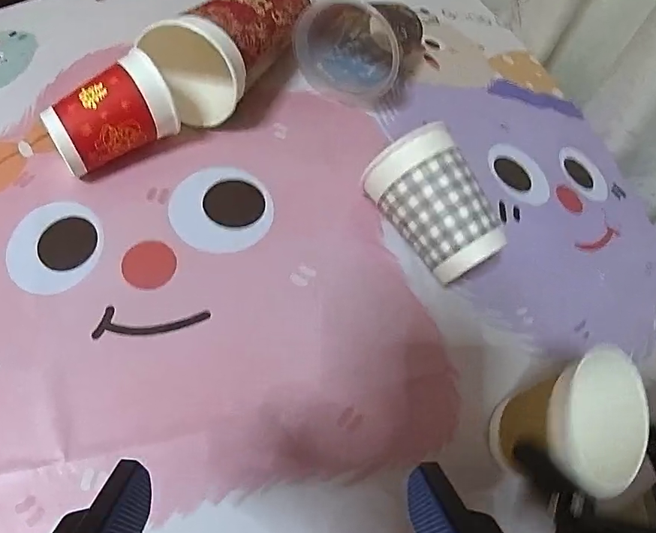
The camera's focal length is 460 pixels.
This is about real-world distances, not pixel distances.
<question>Give me the direct distance from the spot at pixel (x=546, y=51) to the spot at pixel (x=215, y=209). A rough figure will do.</question>
<answer>Estimated: 57 centimetres.</answer>
<question>Could you estimate how much farther the spot at pixel (x=215, y=209) is from the camera than the spot at pixel (x=117, y=314)? A rough figure will do.</question>
<answer>Close to 6 centimetres.</answer>
<question>In this photo, does the spot at pixel (x=546, y=51) lie less than 40 centimetres from the point the shot was taken from?</question>
<answer>No.</answer>
<question>dist the spot at pixel (x=20, y=28) to the spot at pixel (x=561, y=60)? A rough figure will do.</question>
<answer>I'd say 73 centimetres.</answer>
<question>Is it the spot at pixel (x=233, y=361) or the spot at pixel (x=561, y=60) that's closer to the camera?</question>
<answer>It looks like the spot at pixel (x=233, y=361) is nearer.</answer>
<question>Between the spot at pixel (x=20, y=28) and the spot at pixel (x=262, y=281), what's closest to the camera?</question>
<answer>Should be the spot at pixel (x=262, y=281).</answer>
<question>Give me the direct distance from the spot at pixel (x=233, y=361) to the spot at pixel (x=262, y=281). A rough figure will do.</question>
<answer>Close to 6 centimetres.</answer>
